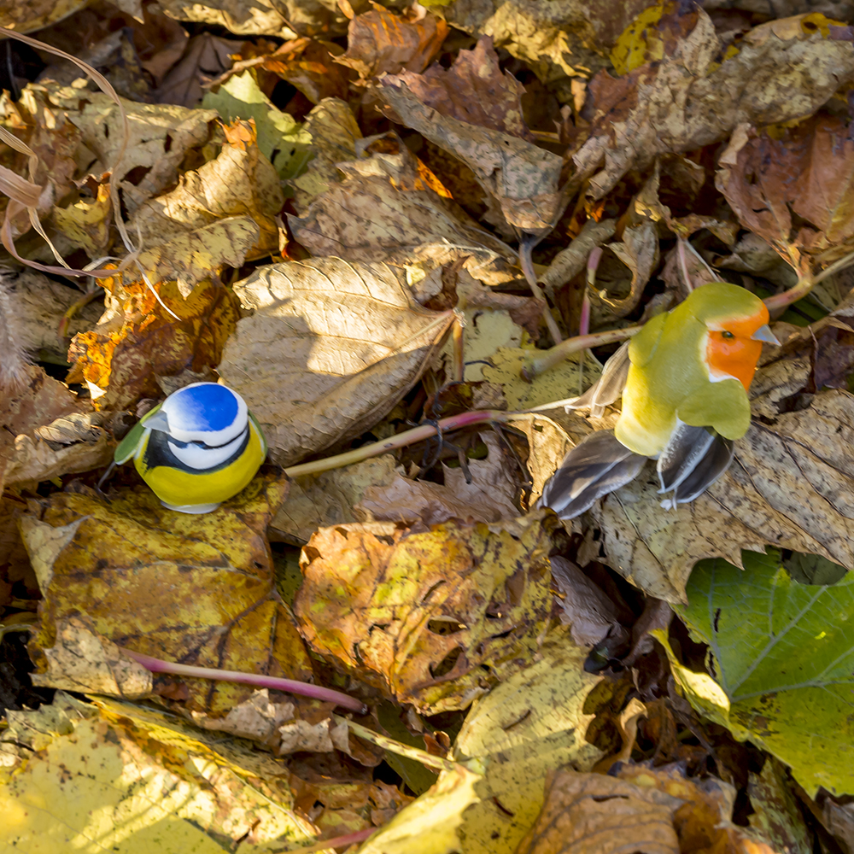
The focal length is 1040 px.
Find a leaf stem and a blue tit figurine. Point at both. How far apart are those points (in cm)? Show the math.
Leaf stem: pixel (248, 681), depth: about 31.9 cm
Blue tit figurine: pixel (195, 447), depth: about 32.5 cm
Offset across the image: about 7.4 cm
Depth offset = 32.5 - 31.9 = 0.6 cm
Distance = sqrt(offset across the image^2 + depth offset^2) = sqrt(7.4^2 + 0.6^2) = 7.4 cm
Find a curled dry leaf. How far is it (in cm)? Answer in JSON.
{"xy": [169, 585], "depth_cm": 33.0}
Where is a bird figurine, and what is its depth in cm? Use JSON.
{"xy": [669, 401], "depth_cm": 32.4}
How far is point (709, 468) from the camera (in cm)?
33.3
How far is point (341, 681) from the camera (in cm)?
33.7
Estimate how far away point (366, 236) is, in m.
0.388
